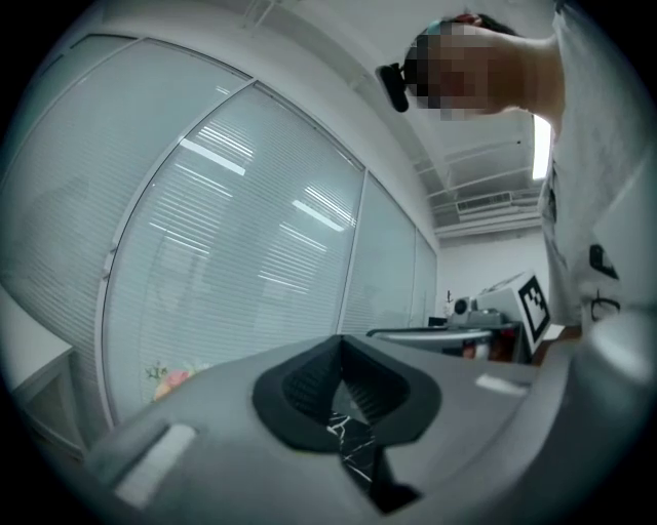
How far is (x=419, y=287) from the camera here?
5.841ft

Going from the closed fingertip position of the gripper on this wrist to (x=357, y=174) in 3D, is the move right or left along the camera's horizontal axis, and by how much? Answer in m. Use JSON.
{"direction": "right", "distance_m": 0.202}

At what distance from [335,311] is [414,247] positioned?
4.510 feet

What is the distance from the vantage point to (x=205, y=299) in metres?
0.49

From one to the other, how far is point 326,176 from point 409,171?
5.475ft

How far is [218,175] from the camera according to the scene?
0.54 metres

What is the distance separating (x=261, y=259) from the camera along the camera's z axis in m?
0.66

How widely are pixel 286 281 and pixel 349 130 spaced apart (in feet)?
4.65

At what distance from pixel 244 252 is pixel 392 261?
1213 millimetres

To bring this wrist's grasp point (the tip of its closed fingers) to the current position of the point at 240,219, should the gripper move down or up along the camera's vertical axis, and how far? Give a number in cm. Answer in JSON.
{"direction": "up", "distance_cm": 23.6}

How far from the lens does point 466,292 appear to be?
2.02 metres

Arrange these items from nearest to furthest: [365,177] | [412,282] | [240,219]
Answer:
[240,219] → [365,177] → [412,282]

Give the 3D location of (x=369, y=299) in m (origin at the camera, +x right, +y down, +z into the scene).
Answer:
(0.273, 0.289, 1.117)

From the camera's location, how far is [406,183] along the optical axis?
1790 mm

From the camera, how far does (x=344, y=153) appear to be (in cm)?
109.8

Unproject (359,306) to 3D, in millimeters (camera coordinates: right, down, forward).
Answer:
(191, 314, 1045)

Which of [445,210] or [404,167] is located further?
[445,210]

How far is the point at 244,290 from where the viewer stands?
1.983ft

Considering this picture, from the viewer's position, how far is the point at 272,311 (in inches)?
26.65

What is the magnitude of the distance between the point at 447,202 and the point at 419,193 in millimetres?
773

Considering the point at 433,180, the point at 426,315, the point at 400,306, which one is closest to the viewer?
the point at 400,306

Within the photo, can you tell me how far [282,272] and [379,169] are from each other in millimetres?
1384

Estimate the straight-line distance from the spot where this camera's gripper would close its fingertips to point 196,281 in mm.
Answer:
643

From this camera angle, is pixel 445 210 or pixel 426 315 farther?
pixel 445 210

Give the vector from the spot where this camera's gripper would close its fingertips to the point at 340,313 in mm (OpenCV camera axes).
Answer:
(41, 268, 813)

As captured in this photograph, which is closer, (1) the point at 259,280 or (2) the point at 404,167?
(1) the point at 259,280

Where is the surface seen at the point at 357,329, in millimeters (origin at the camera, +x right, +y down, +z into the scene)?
(176, 477, 1015)
